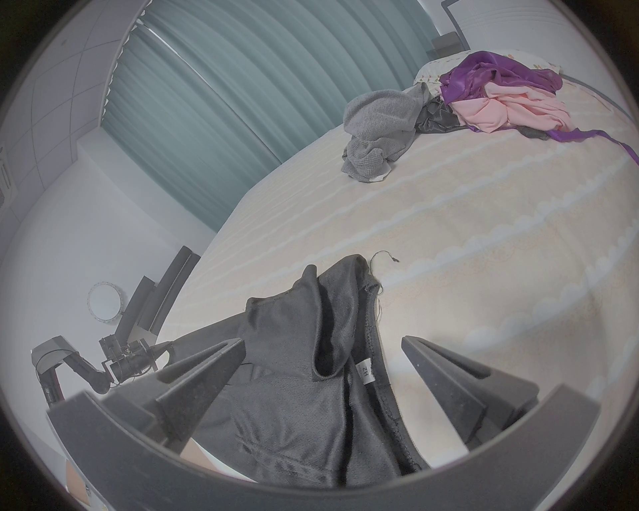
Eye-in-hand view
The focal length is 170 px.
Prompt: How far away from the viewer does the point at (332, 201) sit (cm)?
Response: 32.7

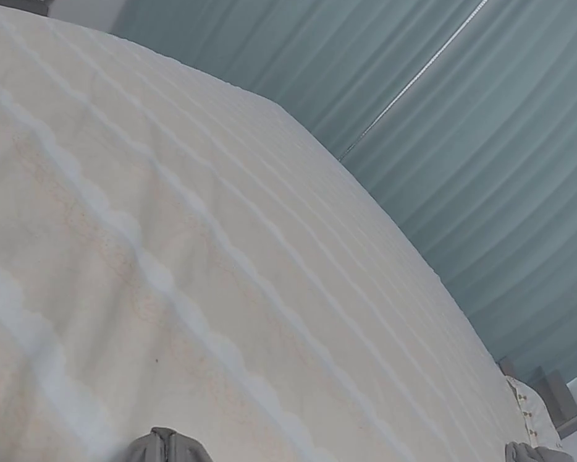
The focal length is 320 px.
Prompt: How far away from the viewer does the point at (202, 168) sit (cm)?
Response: 28.6

